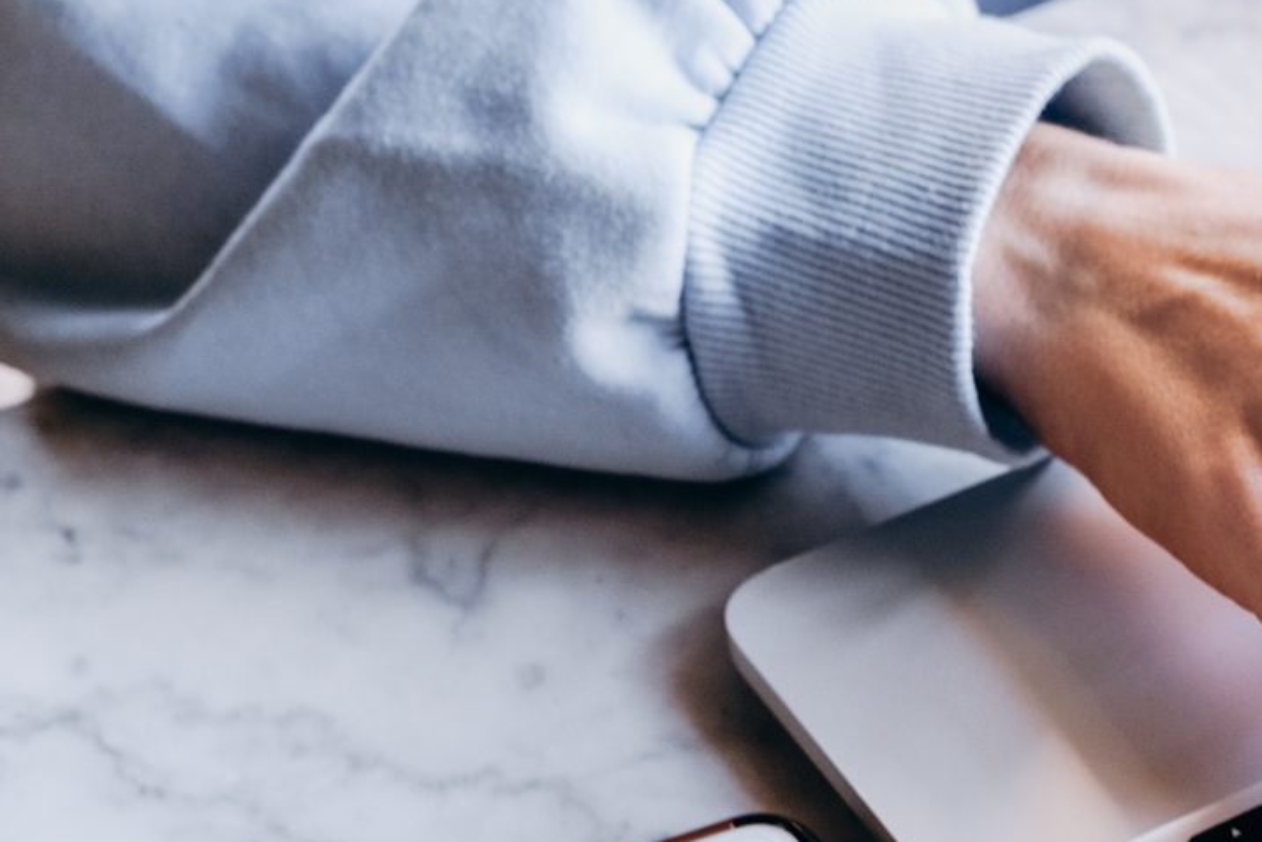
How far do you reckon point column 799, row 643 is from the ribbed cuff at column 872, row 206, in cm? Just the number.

8.5

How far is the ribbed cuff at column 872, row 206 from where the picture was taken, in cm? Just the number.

76.4

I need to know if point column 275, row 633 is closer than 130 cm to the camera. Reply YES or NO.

YES

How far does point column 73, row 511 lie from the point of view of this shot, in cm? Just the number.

78.7

